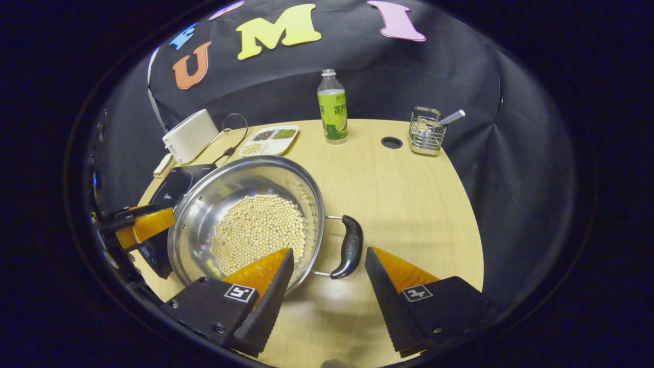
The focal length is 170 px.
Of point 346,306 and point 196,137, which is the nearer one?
point 346,306

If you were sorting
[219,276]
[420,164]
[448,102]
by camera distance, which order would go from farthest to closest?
[448,102] → [420,164] → [219,276]

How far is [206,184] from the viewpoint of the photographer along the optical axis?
0.847 feet

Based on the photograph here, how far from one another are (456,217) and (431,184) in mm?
92

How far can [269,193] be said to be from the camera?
295mm

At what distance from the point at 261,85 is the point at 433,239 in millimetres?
788

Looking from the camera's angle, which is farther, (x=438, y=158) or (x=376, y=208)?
(x=438, y=158)

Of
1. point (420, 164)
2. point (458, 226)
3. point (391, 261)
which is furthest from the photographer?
point (420, 164)

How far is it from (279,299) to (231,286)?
0.039 m

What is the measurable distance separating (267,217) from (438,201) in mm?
313

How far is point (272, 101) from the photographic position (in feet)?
1.889

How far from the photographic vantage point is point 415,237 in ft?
0.712

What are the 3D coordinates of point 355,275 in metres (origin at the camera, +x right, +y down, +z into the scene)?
(0.039, 0.138, 0.196)

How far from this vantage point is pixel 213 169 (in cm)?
33.0

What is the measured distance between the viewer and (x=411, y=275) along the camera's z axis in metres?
0.087

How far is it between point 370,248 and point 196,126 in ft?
2.402

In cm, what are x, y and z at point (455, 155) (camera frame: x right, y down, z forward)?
(61.9, -18.3, 60.2)

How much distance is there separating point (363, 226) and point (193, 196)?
0.323 metres

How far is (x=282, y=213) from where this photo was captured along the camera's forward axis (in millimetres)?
270

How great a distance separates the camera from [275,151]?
0.405m

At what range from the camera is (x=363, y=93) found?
1.693ft

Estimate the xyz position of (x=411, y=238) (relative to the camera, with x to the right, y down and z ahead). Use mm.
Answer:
(127, 89, 218)

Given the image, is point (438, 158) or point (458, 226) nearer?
point (458, 226)
